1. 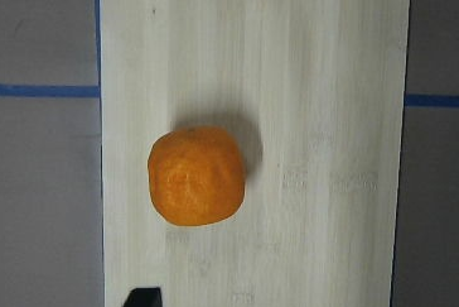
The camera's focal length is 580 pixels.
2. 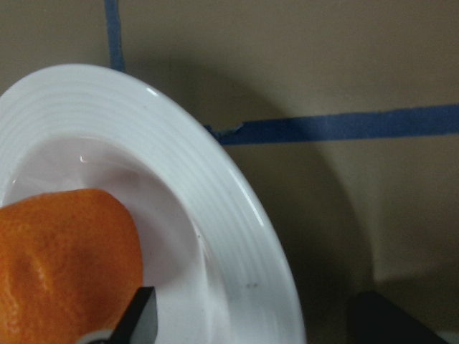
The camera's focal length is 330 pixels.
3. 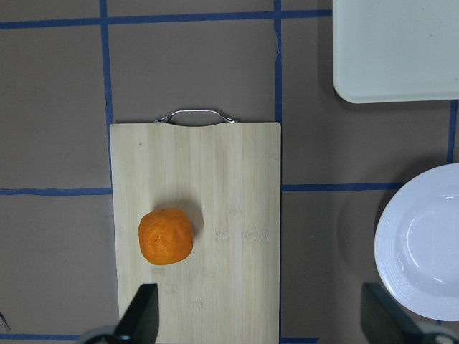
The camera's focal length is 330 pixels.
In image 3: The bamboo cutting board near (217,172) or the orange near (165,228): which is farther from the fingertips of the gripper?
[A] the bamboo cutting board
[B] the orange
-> A
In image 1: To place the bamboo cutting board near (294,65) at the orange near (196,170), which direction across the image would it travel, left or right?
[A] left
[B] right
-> A
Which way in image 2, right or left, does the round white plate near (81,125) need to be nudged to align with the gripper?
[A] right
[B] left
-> A
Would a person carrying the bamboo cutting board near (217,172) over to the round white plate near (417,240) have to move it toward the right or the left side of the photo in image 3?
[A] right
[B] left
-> A
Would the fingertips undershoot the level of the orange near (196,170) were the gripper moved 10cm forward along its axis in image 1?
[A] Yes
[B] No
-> A
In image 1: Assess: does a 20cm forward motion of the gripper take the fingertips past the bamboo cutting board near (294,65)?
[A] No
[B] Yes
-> A
